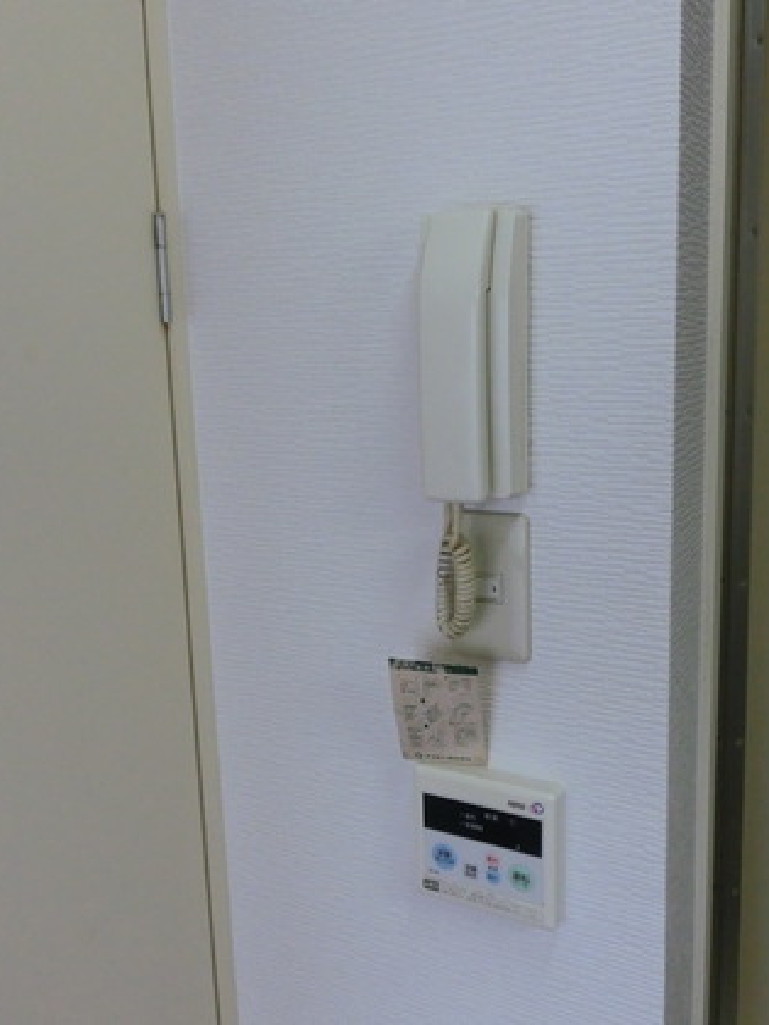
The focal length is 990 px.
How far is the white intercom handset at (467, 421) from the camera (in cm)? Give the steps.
Edge pixels: (472, 206), (469, 628)
Real span ≈ 31.9 cm
Apparent span = √((472 − 469)² + (628 − 206)²) = 422 px
Distance = focal length × real span ÷ apparent span = 990 × 31.9 ÷ 422 = 74.8 cm
